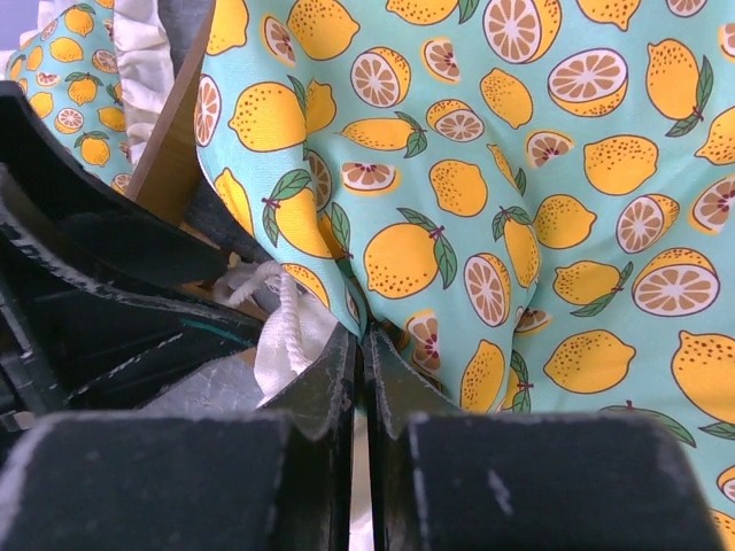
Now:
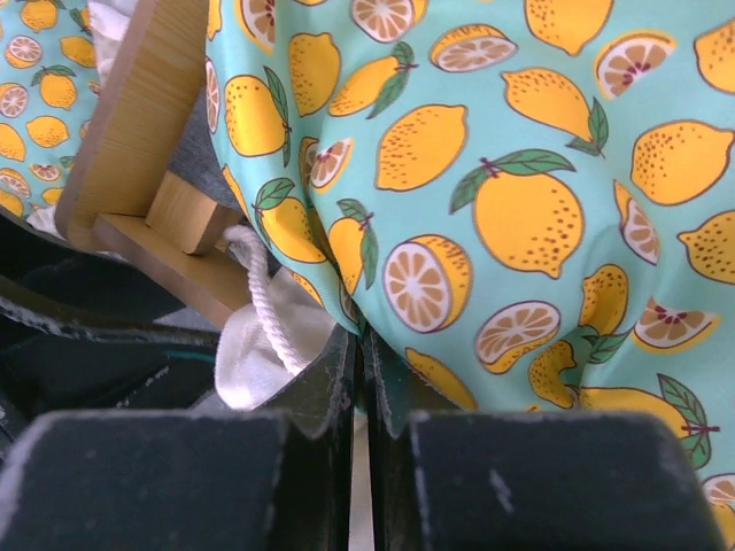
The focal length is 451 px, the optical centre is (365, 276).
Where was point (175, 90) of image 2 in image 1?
[188, 161]
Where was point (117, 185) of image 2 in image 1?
hidden
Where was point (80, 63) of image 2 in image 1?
[113, 128]
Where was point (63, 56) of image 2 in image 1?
[100, 123]
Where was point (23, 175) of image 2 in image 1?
hidden
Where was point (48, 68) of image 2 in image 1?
[88, 133]
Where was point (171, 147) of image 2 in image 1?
[185, 202]
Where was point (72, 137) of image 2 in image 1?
hidden
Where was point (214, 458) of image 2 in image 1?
on the gripper
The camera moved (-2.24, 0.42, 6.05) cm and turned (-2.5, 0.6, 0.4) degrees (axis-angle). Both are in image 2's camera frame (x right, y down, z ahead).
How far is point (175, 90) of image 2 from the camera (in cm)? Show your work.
Match in image 1: (188, 161)
Lens distortion: small
Corrected for the turn = (188, 161) rotated by (2.5, -0.6, -0.4) degrees = (179, 141)
Disparity in y = 141 − 90 = 51 px
Pixels from centre = 141 − 276 = -135 px
Depth = (focal length × move down − pixels from centre × move ahead) / disparity = (451 × 0.42 − (-135) × 6.05) / 51 = (189.42 − (-816.75)) / 51 = 1006.17 / 51 = 19.7 cm
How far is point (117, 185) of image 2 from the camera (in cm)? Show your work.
Match in image 1: hidden, so can't triangulate
Estimated depth ≈ 19.3 cm
